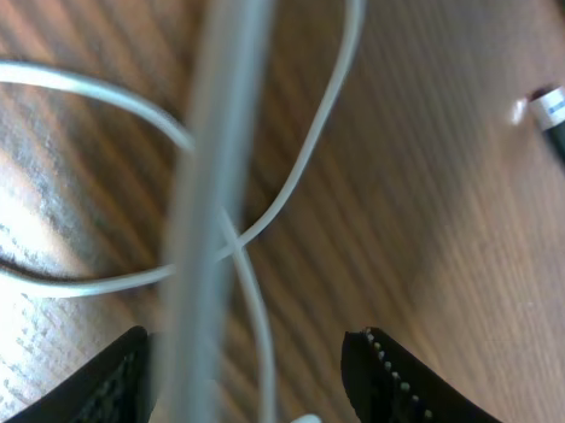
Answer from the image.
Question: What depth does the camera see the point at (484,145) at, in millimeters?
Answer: 154 mm.

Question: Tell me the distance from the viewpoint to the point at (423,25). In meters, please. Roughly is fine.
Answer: 0.13 m.

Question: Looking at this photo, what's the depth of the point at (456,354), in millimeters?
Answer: 183 mm.

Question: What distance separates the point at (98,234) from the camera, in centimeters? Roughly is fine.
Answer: 10 cm.

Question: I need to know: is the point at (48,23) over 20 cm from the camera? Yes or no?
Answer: No.

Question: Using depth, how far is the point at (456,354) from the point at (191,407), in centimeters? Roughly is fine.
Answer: 12 cm.

